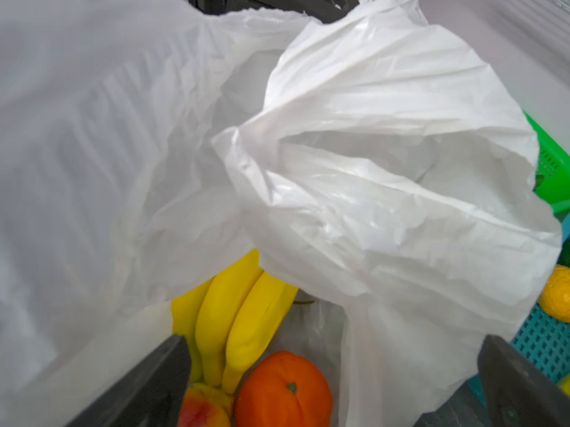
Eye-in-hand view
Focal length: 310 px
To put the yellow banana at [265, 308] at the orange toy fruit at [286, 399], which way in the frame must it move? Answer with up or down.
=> Down
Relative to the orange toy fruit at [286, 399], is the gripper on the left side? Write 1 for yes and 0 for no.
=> 0
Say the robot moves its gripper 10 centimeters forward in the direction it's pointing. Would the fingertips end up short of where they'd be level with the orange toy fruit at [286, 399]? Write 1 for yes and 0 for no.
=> 0
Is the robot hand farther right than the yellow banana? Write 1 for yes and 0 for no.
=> 1
